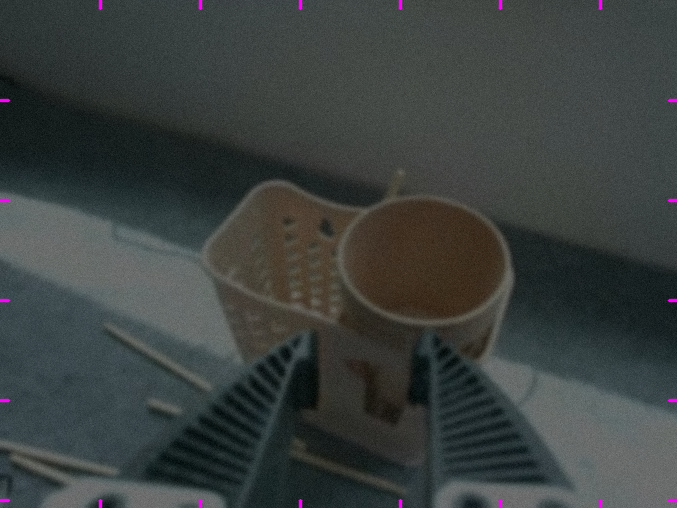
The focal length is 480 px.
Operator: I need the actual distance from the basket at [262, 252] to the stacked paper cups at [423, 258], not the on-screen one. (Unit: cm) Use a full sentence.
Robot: Taking depth into account, the basket at [262, 252] and the stacked paper cups at [423, 258] are 10 cm apart.
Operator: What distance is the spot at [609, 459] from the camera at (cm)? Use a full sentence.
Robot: Measured from the camera, the spot at [609, 459] is 33 cm away.
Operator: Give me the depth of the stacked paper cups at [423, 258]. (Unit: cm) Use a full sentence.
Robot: The stacked paper cups at [423, 258] sit 26 cm from the camera.
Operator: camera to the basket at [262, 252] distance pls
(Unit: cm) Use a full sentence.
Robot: The camera sees the basket at [262, 252] at a depth of 30 cm.
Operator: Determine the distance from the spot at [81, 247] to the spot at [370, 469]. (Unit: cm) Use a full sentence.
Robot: In the real scene, the spot at [81, 247] and the spot at [370, 469] are separated by 32 cm, point to point.
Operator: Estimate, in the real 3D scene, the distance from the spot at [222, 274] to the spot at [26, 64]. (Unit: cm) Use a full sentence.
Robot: distance from the spot at [222, 274] to the spot at [26, 64] is roughly 50 cm
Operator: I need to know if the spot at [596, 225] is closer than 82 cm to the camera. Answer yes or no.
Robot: yes
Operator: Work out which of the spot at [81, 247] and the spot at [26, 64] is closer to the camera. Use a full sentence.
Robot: Comparing the spot at [81, 247] and the spot at [26, 64], the smaller distance from the camera belongs to the spot at [81, 247].
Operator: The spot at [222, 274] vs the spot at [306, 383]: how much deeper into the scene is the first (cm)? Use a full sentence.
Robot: The additional distance from the camera to the spot at [222, 274], beyond the spot at [306, 383], is 14 cm.
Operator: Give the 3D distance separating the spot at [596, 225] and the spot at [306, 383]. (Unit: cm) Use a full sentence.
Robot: The distance of the spot at [596, 225] from the spot at [306, 383] is about 41 cm.
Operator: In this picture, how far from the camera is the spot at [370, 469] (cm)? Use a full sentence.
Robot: In this image, the depth of the spot at [370, 469] is roughly 33 cm.
